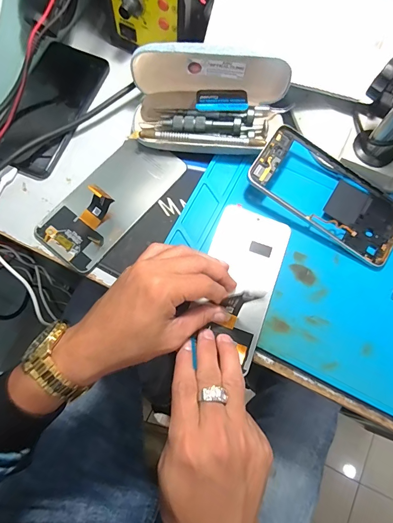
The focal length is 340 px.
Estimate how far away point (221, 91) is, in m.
0.310
